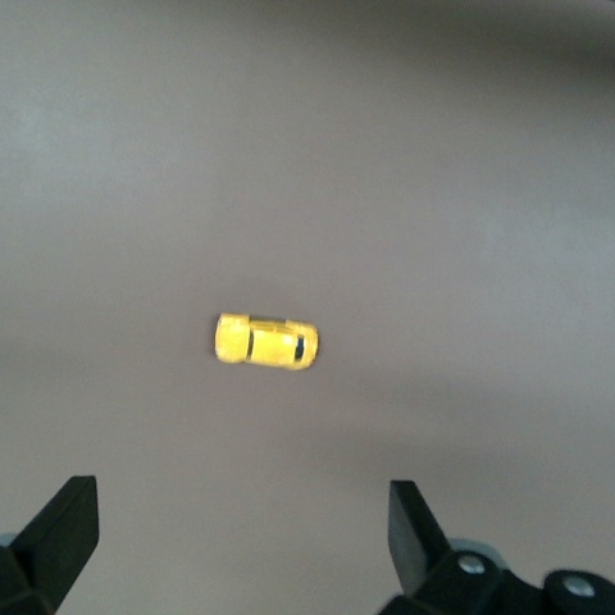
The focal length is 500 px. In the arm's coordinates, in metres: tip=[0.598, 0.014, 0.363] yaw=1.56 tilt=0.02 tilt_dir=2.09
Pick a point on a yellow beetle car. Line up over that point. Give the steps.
Yellow beetle car: at (258, 340)
Where the gripper would land: (259, 335)
Gap right in the picture ≈ -0.001 m
Gap up in the picture ≈ -0.005 m
Picture right, in the arm's axes = (cos(yaw), sin(yaw)) = (cos(1.56), sin(1.56)) = (0.011, 1.000)
Picture up, in the arm's axes = (-sin(yaw), cos(yaw)) = (-1.000, 0.011)
Move = gap right · picture right + gap up · picture up = -0.001 · (0.011, 1.000) + (-0.005) · (-1.000, 0.011) = (0.005, -0.001) m
Goal = tip + move = (0.598, 0.014) + (0.005, -0.001) = (0.603, 0.013) m
Length of the move = √(0.005² + (-0.001)²) = 0.005 m
Lined up already (within 0.02 m)? 0.005 < 0.02, so yes
